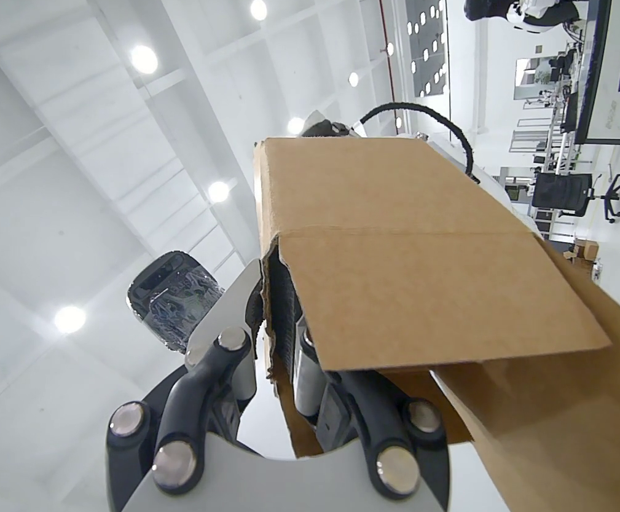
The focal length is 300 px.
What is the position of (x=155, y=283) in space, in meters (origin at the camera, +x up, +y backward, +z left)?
(-0.051, -0.502, 0.277)

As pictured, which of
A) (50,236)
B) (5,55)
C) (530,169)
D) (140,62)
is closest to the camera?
(5,55)

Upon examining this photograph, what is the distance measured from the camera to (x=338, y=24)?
5519 mm

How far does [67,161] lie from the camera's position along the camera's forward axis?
279.9cm

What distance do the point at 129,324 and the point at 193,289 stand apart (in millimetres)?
3556

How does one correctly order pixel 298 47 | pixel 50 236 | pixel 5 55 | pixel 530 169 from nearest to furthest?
pixel 5 55 < pixel 50 236 < pixel 298 47 < pixel 530 169

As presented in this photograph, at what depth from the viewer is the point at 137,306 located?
0.487 m

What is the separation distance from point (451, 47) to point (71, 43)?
269.59 inches

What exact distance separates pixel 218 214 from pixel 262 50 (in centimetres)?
259.2

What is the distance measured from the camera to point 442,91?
271.10 inches

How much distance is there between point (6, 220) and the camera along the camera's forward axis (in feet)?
8.343

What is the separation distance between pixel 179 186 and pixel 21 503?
13.782ft

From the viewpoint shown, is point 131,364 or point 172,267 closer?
point 172,267

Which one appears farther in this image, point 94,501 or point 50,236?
point 94,501

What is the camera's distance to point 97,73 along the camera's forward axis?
108.01 inches

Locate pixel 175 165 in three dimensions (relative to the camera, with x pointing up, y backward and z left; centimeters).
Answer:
(104.8, -341.2, 160.9)

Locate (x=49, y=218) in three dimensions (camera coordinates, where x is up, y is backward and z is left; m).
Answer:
(0.375, -2.764, 2.626)

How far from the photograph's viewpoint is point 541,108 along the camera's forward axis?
249.37 inches

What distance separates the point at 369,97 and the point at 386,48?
1214mm

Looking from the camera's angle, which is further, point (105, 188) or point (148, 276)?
point (105, 188)

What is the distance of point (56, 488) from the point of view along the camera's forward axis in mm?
3124

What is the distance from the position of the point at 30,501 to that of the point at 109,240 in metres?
3.294

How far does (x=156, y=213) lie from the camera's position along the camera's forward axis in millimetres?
3281
